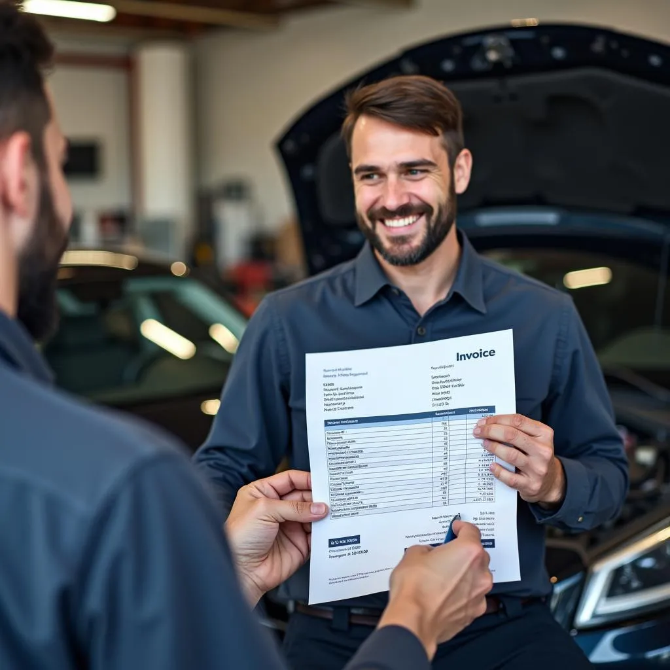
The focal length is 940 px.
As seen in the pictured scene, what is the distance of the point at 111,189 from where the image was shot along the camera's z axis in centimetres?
1623

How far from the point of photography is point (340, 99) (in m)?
2.22

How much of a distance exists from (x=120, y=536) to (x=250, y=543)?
84 cm

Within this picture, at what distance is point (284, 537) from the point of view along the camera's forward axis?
1.60 metres

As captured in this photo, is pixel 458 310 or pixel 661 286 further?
pixel 661 286

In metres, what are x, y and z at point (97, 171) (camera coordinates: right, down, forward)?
(-4.01, -2.76, 15.90)

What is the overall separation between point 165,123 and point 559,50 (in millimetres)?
13196

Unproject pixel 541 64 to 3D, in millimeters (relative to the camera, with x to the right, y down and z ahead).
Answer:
(485, -636, 2211)

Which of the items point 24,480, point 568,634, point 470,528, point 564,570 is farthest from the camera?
point 564,570

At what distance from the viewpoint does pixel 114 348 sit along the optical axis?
3.40 metres

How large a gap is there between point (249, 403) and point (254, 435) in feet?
0.21

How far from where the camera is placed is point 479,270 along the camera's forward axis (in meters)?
1.95

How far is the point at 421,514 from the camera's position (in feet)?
5.16

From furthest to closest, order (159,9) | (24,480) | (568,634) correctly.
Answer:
(159,9)
(568,634)
(24,480)

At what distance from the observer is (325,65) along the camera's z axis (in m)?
13.3

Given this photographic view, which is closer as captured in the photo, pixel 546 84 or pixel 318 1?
pixel 546 84

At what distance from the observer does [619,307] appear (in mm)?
3492

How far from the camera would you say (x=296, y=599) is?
1.85 m

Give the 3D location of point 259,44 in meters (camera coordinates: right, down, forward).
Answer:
(-1.17, -4.48, 14.51)

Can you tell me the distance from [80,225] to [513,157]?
10103 millimetres

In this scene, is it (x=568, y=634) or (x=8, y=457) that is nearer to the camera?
(x=8, y=457)

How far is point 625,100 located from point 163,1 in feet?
33.9

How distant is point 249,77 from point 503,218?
41.4 feet
